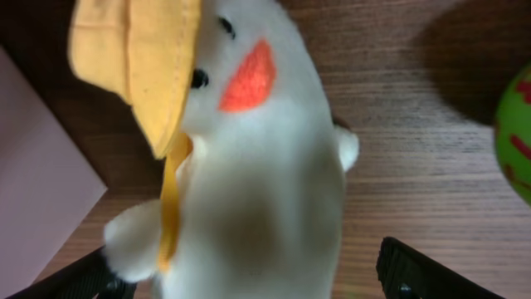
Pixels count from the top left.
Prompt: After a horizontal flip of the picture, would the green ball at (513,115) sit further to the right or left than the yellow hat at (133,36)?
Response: left

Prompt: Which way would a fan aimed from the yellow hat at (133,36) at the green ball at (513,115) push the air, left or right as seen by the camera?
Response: right

